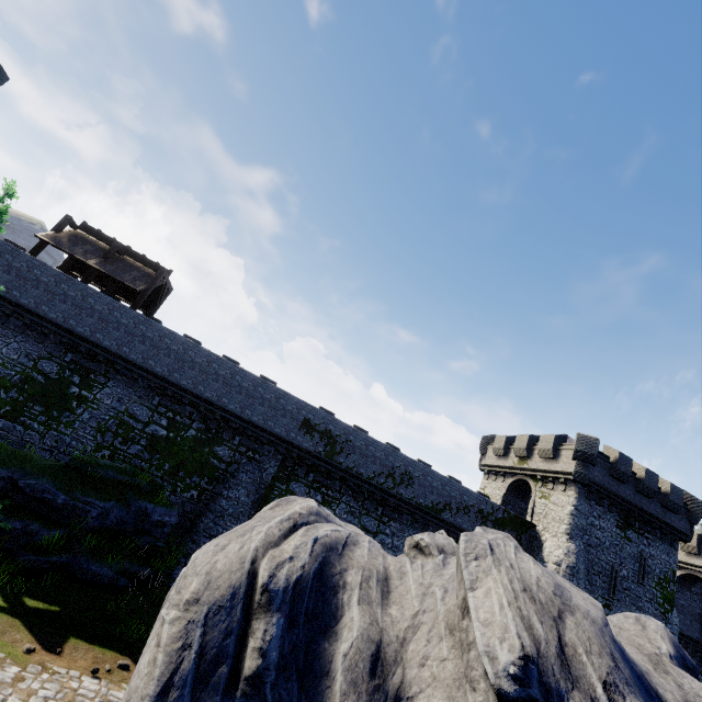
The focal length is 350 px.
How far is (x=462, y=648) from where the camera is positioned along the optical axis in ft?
6.48

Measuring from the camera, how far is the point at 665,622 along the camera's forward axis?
23.4 metres

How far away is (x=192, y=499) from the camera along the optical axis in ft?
63.1

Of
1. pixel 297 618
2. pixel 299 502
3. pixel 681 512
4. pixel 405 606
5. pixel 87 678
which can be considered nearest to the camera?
pixel 297 618

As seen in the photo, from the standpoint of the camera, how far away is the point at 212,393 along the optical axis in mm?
20375

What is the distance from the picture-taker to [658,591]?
78.1 feet

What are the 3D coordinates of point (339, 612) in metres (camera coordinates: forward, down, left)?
(2.65, 1.98, 0.09)

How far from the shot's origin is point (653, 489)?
24.5 metres

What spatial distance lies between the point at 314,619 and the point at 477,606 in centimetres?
131

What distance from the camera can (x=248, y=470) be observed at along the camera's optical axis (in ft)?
65.7

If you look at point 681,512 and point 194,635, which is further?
point 681,512

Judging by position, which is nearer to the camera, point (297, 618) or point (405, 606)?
point (297, 618)

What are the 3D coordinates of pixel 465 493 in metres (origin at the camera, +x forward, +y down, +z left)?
(23.91, 9.67, -7.81)

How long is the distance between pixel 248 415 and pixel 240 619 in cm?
1913

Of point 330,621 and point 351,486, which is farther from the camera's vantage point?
point 351,486

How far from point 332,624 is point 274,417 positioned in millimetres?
19200

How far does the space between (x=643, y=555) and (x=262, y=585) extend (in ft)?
106

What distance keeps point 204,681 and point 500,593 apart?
187cm

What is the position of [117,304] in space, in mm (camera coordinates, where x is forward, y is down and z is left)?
(19922, -2646, 13229)

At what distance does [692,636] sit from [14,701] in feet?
137

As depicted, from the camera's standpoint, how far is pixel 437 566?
130 inches

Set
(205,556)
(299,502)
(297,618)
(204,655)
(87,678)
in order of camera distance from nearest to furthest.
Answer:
(204,655) → (297,618) → (205,556) → (299,502) → (87,678)

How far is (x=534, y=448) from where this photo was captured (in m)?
28.1
